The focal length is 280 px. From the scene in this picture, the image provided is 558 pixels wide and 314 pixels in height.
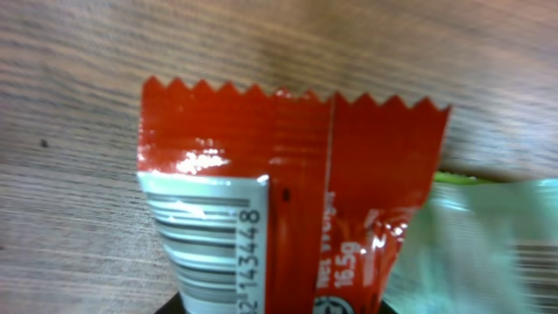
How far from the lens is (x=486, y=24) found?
0.09 meters

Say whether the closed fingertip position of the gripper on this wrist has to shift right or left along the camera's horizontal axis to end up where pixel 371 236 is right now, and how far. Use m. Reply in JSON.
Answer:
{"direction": "right", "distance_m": 0.019}

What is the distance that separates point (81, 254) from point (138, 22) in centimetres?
8.6

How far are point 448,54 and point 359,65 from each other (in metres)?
0.03

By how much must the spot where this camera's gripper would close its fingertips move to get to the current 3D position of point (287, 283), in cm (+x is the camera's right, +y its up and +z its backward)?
(0.3, 0.9, 3.9)

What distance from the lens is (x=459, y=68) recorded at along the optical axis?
0.09 metres

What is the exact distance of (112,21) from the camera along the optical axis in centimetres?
8.2

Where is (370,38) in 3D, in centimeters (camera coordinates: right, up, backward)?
(2.9, 3.7, -8.9)

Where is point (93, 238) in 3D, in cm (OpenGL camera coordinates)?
(-6.8, -3.0, -10.3)

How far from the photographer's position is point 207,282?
0.185ft

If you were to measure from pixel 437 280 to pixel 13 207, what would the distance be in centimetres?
16.1

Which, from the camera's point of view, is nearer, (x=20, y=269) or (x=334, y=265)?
(x=334, y=265)

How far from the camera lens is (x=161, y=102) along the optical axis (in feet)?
0.17

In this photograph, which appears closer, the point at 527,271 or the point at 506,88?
the point at 506,88

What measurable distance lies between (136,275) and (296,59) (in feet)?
0.33

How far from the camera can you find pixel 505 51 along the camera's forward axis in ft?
0.31

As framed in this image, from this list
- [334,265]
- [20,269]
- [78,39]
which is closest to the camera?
[334,265]

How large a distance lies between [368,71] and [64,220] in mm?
117

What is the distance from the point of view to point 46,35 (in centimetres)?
8.2

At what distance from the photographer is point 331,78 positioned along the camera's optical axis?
92 millimetres

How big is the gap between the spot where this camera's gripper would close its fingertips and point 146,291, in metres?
0.06

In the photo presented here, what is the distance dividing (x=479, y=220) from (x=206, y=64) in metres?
0.12

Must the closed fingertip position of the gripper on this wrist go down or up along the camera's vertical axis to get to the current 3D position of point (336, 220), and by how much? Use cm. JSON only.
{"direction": "up", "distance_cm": 2.2}

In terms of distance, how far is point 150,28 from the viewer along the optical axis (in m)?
0.08

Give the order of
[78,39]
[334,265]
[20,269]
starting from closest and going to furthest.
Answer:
[334,265]
[78,39]
[20,269]

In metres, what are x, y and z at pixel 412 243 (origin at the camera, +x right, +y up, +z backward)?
(0.053, -0.034, -0.112)

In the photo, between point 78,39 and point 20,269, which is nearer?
point 78,39
